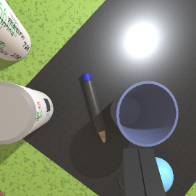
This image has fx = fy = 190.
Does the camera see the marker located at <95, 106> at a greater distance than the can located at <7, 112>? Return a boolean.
true

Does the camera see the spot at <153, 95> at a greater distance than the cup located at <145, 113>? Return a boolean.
false

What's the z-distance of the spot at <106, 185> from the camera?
30.7 cm or so.

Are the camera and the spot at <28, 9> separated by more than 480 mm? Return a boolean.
false

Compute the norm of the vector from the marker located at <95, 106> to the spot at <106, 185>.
I get 13.5 cm.

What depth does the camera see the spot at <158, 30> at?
That's 32.3 cm.

